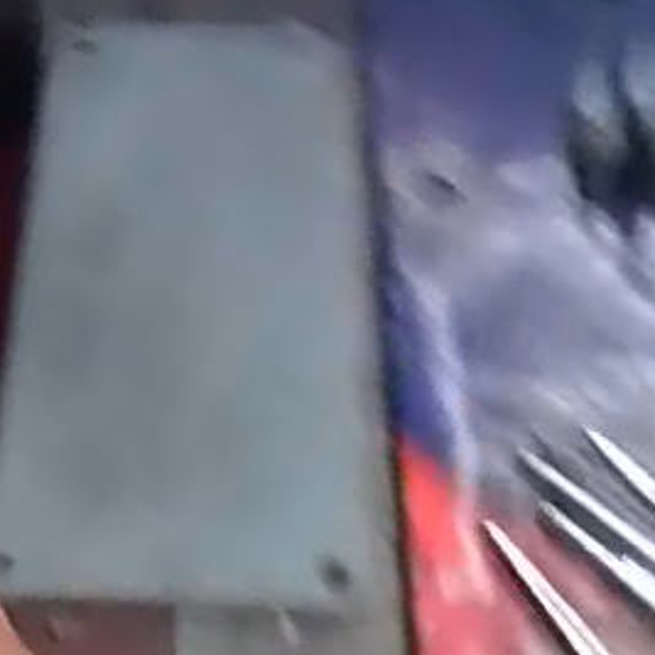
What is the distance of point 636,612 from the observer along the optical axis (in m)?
0.344

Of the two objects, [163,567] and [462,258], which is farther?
[462,258]

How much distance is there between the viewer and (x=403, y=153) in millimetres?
421

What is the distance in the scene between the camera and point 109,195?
40.0 cm

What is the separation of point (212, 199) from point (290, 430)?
80 millimetres

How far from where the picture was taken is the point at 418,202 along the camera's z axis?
1.357 feet

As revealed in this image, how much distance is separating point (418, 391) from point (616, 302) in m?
0.067

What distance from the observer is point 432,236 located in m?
0.408

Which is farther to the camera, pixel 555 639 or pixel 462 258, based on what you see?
pixel 462 258

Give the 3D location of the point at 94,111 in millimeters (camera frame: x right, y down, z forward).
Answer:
(-70, -65, 418)

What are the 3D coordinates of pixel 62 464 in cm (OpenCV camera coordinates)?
(-6.7, 3.5, 34.7)

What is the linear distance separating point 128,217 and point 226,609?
0.121m

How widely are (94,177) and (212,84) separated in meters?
0.050

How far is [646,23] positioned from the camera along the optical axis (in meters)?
0.460

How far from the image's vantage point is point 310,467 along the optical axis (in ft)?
1.167

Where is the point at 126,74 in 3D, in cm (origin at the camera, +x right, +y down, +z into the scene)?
(-6.2, -7.8, 42.7)

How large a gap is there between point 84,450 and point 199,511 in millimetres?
34

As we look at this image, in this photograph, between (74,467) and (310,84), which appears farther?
(310,84)

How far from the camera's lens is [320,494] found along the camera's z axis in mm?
354

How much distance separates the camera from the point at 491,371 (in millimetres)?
380

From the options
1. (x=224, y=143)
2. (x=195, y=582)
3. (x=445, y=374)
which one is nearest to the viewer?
(x=195, y=582)

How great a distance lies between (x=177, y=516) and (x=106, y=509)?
0.059 feet

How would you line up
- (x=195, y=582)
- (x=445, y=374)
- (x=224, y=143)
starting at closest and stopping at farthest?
(x=195, y=582) → (x=445, y=374) → (x=224, y=143)
